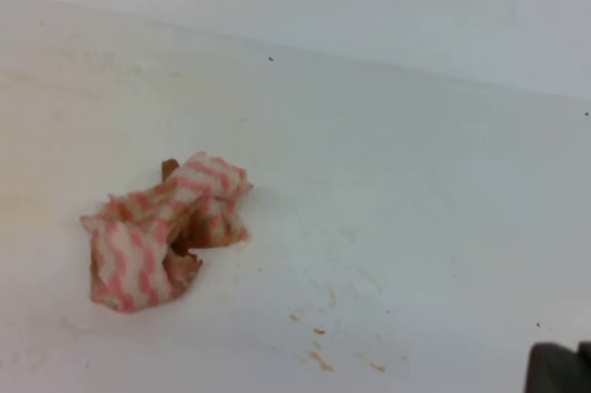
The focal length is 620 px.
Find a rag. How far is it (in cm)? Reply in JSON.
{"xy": [165, 231], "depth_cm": 31.6}
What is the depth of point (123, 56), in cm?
51.7
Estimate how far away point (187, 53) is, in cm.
54.1
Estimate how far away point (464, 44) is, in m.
0.578
